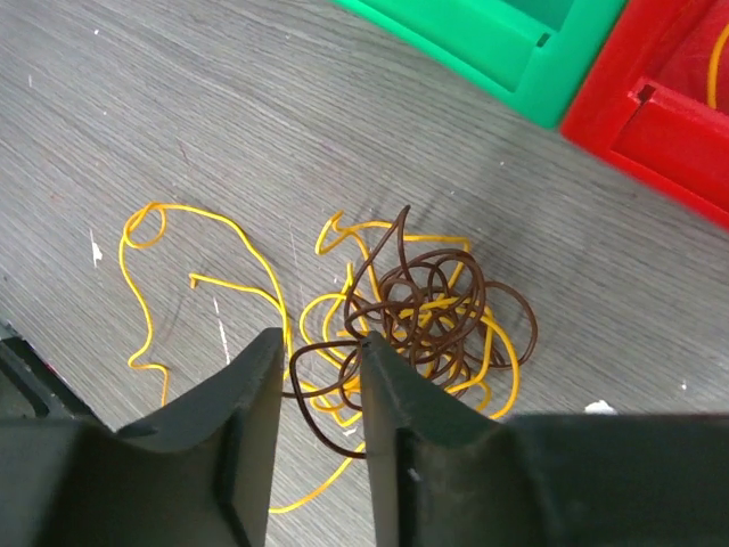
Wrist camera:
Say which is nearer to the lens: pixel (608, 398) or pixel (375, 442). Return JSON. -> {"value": "pixel (375, 442)"}
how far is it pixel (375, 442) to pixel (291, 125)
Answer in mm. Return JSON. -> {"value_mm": 172}
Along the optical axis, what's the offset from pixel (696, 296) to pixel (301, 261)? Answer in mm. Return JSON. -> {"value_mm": 62}
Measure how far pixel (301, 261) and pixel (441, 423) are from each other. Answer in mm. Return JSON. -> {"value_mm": 162}
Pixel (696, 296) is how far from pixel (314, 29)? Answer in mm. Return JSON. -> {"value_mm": 180}
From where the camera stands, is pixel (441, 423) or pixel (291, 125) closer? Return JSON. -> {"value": "pixel (441, 423)"}
